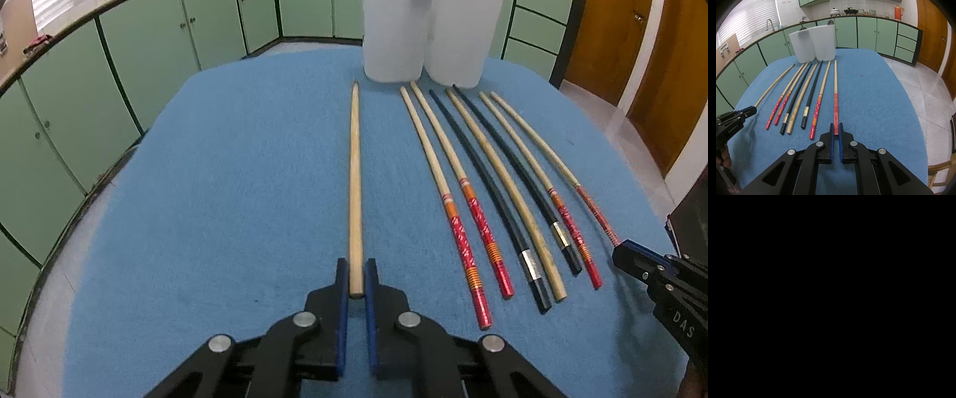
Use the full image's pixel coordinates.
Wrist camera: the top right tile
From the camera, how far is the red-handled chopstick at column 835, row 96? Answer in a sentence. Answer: In camera coordinates, the red-handled chopstick at column 835, row 96 has a depth of 17.1 centimeters.
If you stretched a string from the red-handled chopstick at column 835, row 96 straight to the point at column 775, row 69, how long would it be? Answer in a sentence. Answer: The red-handled chopstick at column 835, row 96 and the point at column 775, row 69 are 32.8 centimeters apart.
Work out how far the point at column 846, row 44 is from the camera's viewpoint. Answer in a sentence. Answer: Along the camera's viewing axis, the point at column 846, row 44 is 164.0 centimeters out.
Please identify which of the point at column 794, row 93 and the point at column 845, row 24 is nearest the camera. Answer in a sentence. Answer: Comparing the point at column 794, row 93 with the point at column 845, row 24, the nearer to the camera is the point at column 794, row 93.
